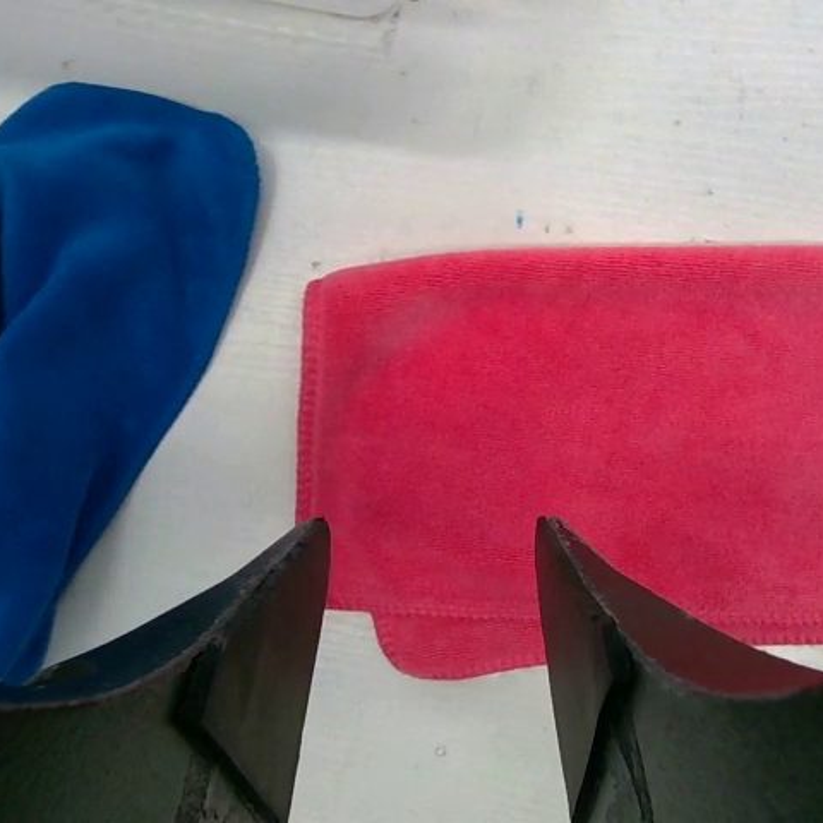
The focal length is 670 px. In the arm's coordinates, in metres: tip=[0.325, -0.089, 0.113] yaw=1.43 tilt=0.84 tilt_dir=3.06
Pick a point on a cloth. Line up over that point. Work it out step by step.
Cloth: at (765, 427)
Spot straight below the gripper: (463, 483)
Error right in the picture ≈ 0.108 m
Error up in the picture ≈ 0.020 m
Picture right, in the arm's axes = (cos(yaw), sin(yaw)) = (cos(1.43), sin(1.43)) = (0.140, 0.990)
Picture up, in the arm's axes = (-sin(yaw), cos(yaw)) = (-0.990, 0.140)
Move = error right × picture right + error up × picture up = 0.108 × (0.140, 0.990) + 0.020 × (-0.990, 0.140) = (-0.005, 0.110) m
Target = tip + move = (0.325, -0.089) + (-0.005, 0.110) = (0.320, 0.021) m
Distance to move = √((-0.005)² + 0.110²) = 0.110 m
Already lined up (within 0.02 m)? 0.110 ≥ 0.02, so no
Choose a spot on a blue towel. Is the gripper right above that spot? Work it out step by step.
Blue towel: at (79, 252)
Spot straight below the gripper: (463, 483)
Error right in the picture ≈ -0.132 m
Error up in the picture ≈ 0.080 m
Picture right, in the arm's axes = (cos(yaw), sin(yaw)) = (cos(1.43), sin(1.43)) = (0.140, 0.990)
Picture up, in the arm's axes = (-sin(yaw), cos(yaw)) = (-0.990, 0.140)
Move = error right × picture right + error up × picture up = -0.132 × (0.140, 0.990) + 0.080 × (-0.990, 0.140) = (-0.098, -0.119) m
Target = tip + move = (0.325, -0.089) + (-0.098, -0.119) = (0.227, -0.208) m
Distance to move = √((-0.098)² + (-0.119)²) = 0.154 m
Lined up (within 0.02 m)? 0.154 ≥ 0.02, so no
